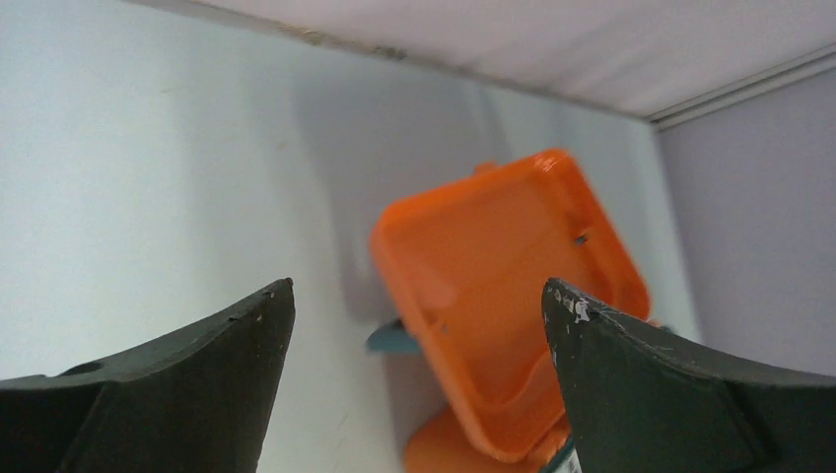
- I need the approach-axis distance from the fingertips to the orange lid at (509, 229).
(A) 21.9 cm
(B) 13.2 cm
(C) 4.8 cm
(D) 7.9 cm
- (B) 13.2 cm
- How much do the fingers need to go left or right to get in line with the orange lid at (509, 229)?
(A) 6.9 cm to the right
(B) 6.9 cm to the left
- (A) 6.9 cm to the right
